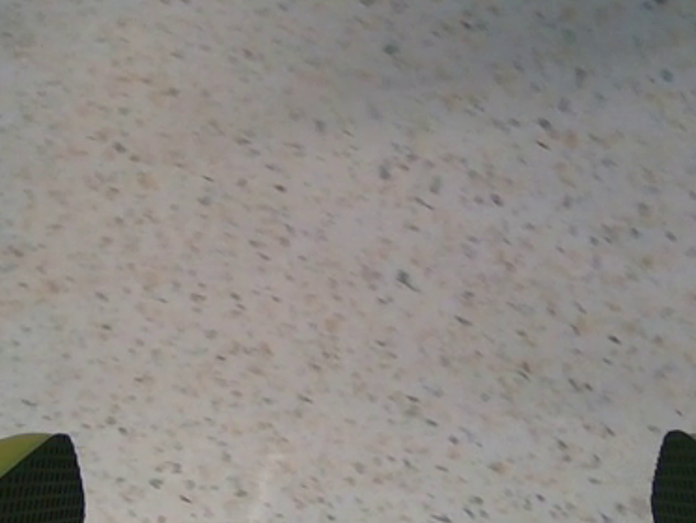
how much farther point (19, 204) is than point (476, 417):
6.3 centimeters
point (275, 421) camera distance:
23.1 centimeters
estimated depth of point (536, 381):
20.1 centimeters
lens-to-point (400, 454) distance:
21.6 centimeters
3D dist point (142, 342) to point (536, 381):
13.0 centimeters
depth of point (142, 342):
25.0 centimeters
camera depth of point (627, 273):
19.1 centimeters
point (275, 421) / point (627, 273) distance:
11.4 centimeters
